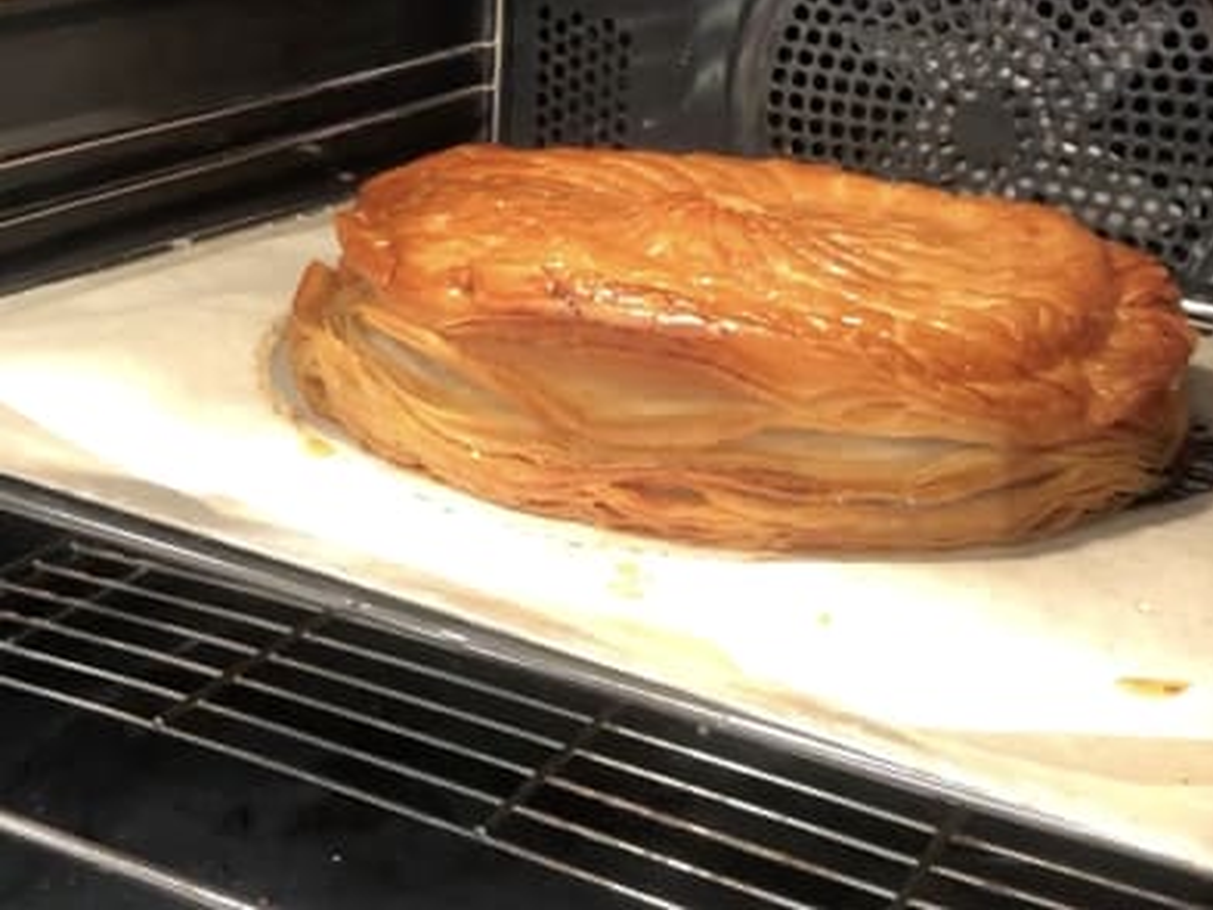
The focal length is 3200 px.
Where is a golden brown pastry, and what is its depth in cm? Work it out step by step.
Location: (741, 351)
Opposite edges: (295, 307), (1180, 394)
Size in the image = sqrt((1180 - 295)**2 + (394 - 307)**2) = 889 px
Physical size ~ 27.1 cm
Depth = focal length * physical size / size in the image = 3200 * 27.1 / 889 = 97.5 cm
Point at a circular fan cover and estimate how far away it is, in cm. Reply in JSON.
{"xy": [1019, 51], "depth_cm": 118.3}
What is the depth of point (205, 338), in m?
1.09
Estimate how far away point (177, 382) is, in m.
1.04
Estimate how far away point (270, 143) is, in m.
1.22
